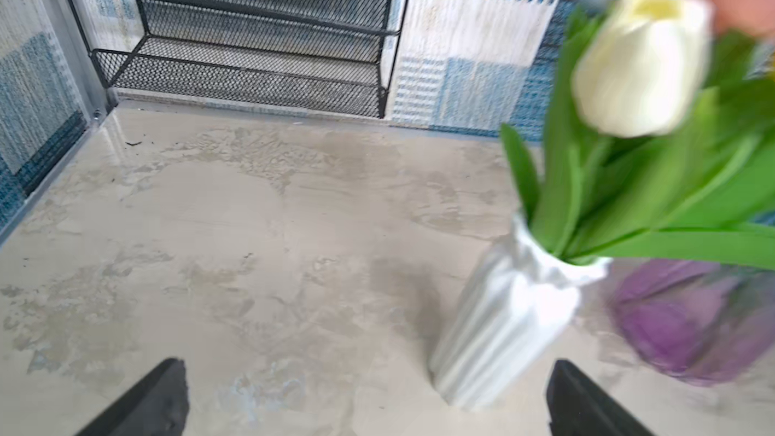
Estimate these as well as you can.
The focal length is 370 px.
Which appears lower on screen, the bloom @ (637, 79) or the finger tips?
the finger tips
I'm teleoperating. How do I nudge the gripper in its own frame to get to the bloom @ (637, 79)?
77 mm right, then 62 mm up, then 44 mm forward
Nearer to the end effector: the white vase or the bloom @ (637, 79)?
the bloom
